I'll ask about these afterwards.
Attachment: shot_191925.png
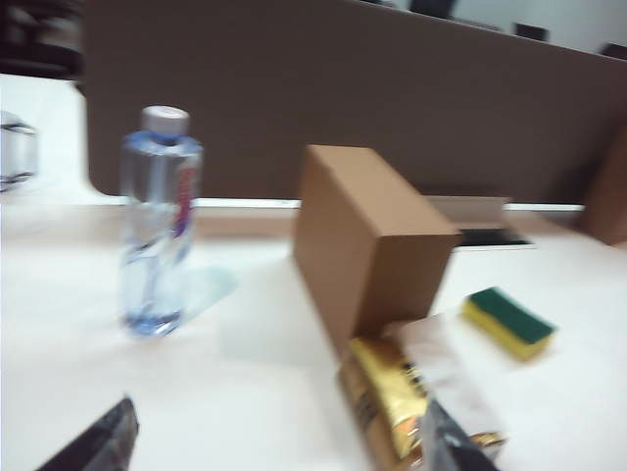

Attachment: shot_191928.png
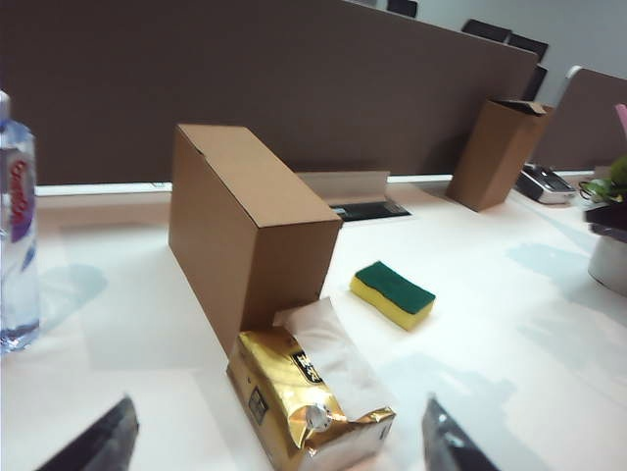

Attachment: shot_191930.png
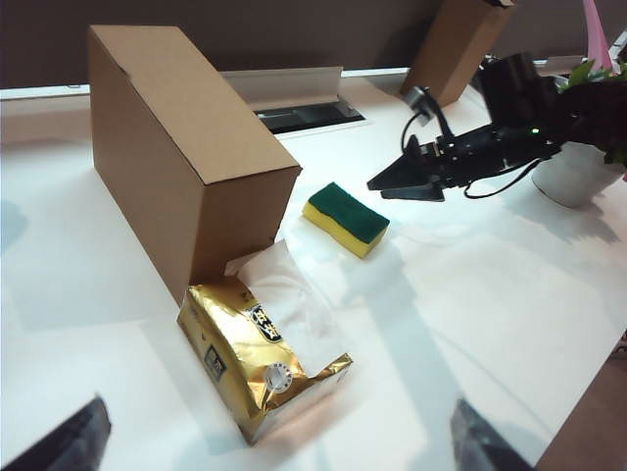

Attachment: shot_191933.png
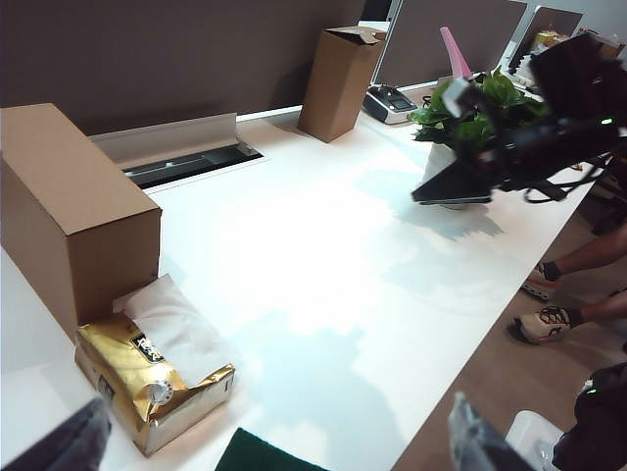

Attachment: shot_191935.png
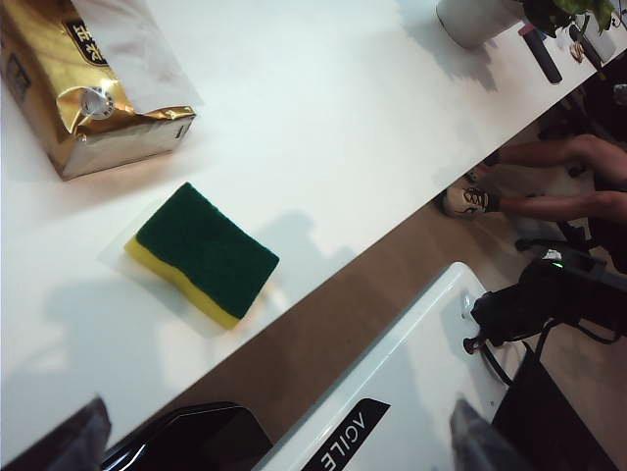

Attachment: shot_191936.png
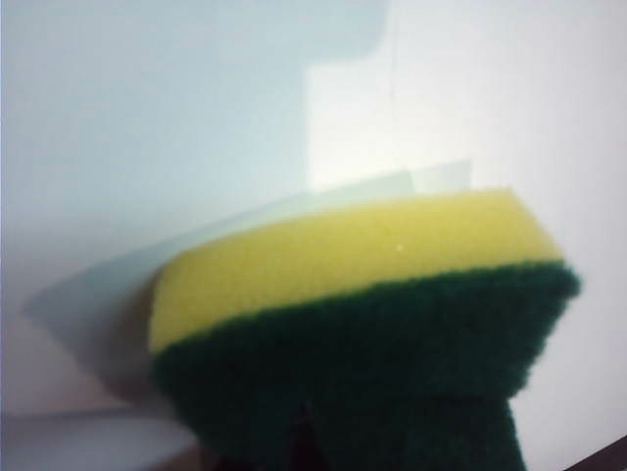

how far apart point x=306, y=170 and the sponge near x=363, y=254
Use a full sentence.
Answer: A string stretched from point x=306, y=170 to the sponge near x=363, y=254 would measure 21 mm.
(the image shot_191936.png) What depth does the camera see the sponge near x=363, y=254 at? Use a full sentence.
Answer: The sponge near x=363, y=254 is at a depth of 75 mm.
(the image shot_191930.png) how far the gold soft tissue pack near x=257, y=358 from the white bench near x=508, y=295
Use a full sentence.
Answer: The vector from the gold soft tissue pack near x=257, y=358 to the white bench near x=508, y=295 has a length of 422 mm.
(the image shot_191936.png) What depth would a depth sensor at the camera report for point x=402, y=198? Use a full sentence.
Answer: The distance from the camera to point x=402, y=198 is 95 mm.
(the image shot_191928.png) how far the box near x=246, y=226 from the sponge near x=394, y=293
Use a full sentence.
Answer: Going straight from the box near x=246, y=226 to the sponge near x=394, y=293 covers 284 mm.
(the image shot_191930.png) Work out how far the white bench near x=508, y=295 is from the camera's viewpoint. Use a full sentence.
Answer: From where the picture was taken, the white bench near x=508, y=295 is about 639 mm away.
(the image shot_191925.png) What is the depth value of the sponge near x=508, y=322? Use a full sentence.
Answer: The image puts the sponge near x=508, y=322 at a depth of 582 mm.
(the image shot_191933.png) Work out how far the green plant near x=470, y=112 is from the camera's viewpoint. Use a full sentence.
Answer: The camera depth at the green plant near x=470, y=112 is 478 mm.
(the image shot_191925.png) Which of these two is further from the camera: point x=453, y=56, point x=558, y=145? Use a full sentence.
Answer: Given point x=453, y=56 and point x=558, y=145, the farther one from the lens is point x=558, y=145.
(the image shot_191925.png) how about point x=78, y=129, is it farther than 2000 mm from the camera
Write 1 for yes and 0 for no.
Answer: 0
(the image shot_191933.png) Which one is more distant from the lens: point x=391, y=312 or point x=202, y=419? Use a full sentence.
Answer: Between point x=391, y=312 and point x=202, y=419, the one lying at greater depth is point x=391, y=312.
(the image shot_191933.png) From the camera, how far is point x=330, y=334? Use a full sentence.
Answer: The distance from the camera to point x=330, y=334 comes out to 613 mm.
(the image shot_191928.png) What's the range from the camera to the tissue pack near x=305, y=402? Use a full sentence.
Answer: The tissue pack near x=305, y=402 sits 371 mm from the camera.
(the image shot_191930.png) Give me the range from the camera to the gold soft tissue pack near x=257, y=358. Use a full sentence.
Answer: The gold soft tissue pack near x=257, y=358 sits 366 mm from the camera.
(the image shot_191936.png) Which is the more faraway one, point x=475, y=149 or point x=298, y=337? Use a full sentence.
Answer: Of point x=475, y=149 and point x=298, y=337, the more distant from the viewpoint is point x=475, y=149.
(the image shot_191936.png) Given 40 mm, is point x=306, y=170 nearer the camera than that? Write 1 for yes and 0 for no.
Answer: 0
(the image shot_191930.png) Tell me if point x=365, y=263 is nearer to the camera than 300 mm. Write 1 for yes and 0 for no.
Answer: 0
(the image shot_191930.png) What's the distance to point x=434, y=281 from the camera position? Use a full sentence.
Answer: In camera coordinates, point x=434, y=281 has a depth of 604 mm.
